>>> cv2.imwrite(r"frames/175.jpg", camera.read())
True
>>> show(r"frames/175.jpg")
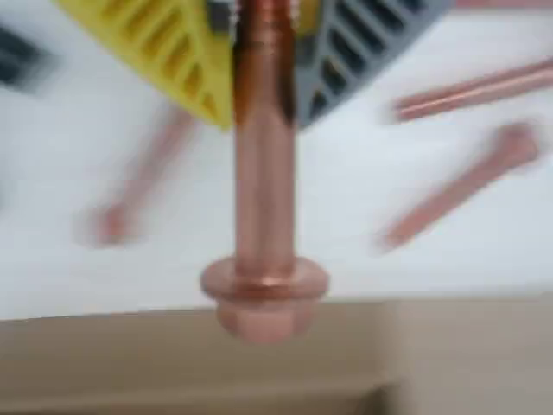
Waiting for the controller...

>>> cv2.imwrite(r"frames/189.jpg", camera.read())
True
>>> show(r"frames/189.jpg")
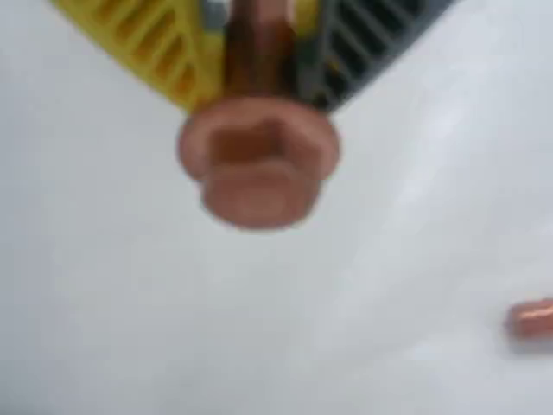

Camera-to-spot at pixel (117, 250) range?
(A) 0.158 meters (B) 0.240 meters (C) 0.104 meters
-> B
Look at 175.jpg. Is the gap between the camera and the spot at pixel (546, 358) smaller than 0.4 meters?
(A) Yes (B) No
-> A
